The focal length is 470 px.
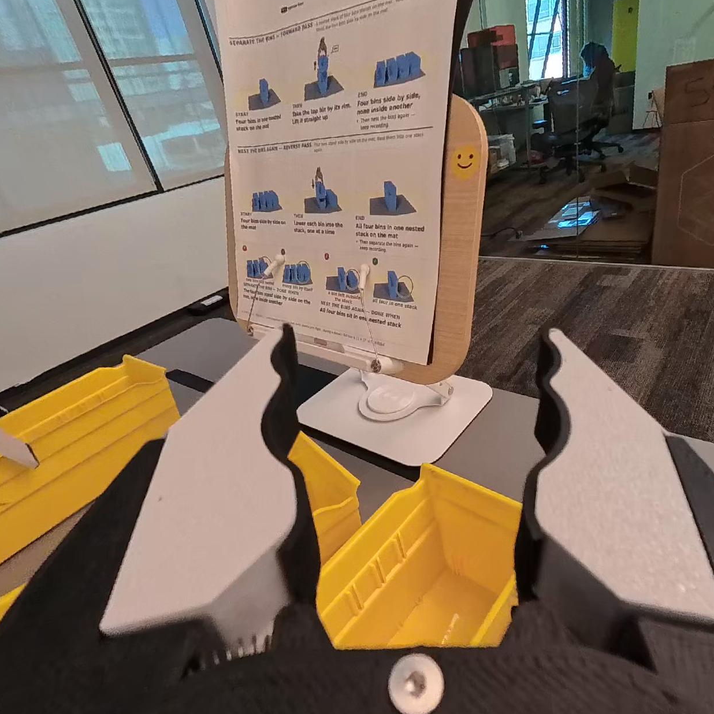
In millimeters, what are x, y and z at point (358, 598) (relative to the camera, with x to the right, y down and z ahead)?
(5, 161, 311)

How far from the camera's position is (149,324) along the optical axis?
3191 millimetres

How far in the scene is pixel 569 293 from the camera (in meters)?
2.33

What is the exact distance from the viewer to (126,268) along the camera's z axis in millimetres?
3056

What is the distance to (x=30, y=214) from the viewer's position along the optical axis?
276.3 centimetres

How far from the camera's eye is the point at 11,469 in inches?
20.13

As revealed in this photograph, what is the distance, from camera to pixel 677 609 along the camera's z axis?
2.16 inches

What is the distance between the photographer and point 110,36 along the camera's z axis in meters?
2.88

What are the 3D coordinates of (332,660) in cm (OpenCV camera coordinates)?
(-0.2, 3.4, 5.3)

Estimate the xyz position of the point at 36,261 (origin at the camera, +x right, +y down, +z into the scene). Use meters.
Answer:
(-1.642, -0.497, 2.748)

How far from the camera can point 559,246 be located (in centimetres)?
291.5

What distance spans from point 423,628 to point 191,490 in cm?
32.8

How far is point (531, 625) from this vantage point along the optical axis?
0.182ft
